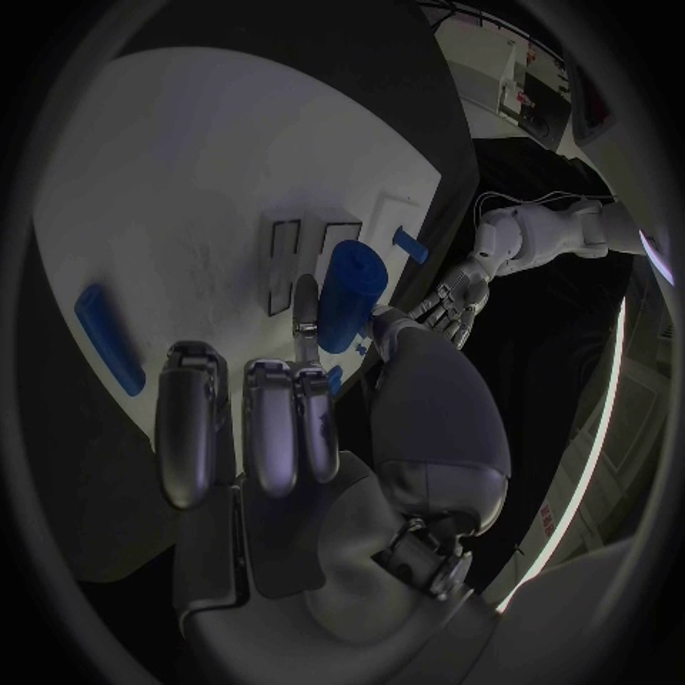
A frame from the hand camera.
camera depth of point (351, 132): 9.4 cm
point (197, 249) distance from viewpoint: 7.5 cm
point (438, 151) depth value: 17.7 cm
point (237, 334) vs point (381, 240) nearer: Point (237, 334)
Euclidean point (213, 291)–point (351, 132): 11.7 cm
point (213, 291) range from camera: 9.5 cm
